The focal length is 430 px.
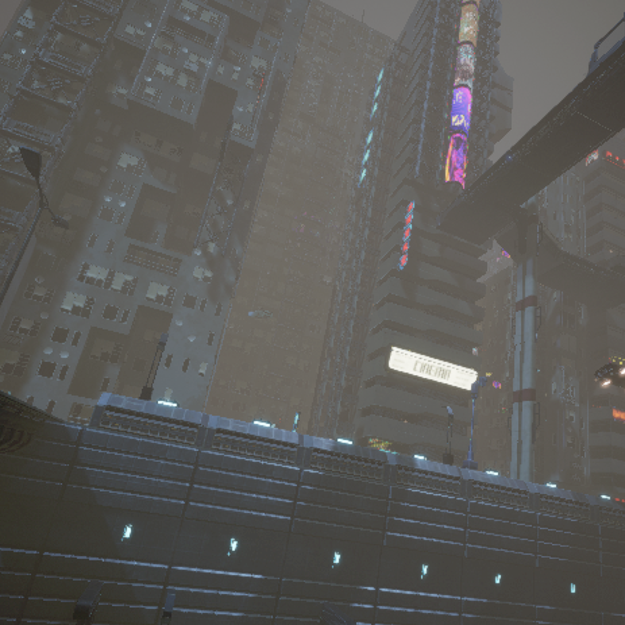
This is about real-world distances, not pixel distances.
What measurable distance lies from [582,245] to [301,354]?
43584 millimetres

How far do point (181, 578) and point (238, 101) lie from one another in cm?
4317

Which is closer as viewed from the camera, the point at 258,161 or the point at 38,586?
the point at 38,586

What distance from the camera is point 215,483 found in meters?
23.5

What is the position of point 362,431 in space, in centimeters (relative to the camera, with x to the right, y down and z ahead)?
(501, 1183, 4141)

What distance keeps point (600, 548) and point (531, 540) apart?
6587mm

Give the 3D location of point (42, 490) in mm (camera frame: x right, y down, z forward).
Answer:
(-13203, 8838, 21219)

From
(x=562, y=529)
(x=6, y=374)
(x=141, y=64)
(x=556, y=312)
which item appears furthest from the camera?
(x=556, y=312)

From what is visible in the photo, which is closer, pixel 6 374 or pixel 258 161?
pixel 6 374

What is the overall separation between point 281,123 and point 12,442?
248 ft

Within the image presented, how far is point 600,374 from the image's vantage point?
30.5 m

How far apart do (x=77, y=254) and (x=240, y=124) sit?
66.3 feet

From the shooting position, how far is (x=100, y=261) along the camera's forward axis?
132 feet

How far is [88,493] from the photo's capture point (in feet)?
71.2

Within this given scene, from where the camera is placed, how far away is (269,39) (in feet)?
167

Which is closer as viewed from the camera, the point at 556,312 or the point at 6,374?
the point at 6,374

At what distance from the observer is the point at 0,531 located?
66.8 feet

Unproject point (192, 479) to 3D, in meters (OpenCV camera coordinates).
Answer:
(-6.65, 9.41, 23.68)

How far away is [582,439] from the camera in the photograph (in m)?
48.2

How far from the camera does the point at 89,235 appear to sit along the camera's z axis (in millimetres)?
40679

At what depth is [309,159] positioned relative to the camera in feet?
272

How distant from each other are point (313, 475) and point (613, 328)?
4670 centimetres

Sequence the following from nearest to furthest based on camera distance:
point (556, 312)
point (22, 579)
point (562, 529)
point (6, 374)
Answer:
point (22, 579) < point (562, 529) < point (6, 374) < point (556, 312)
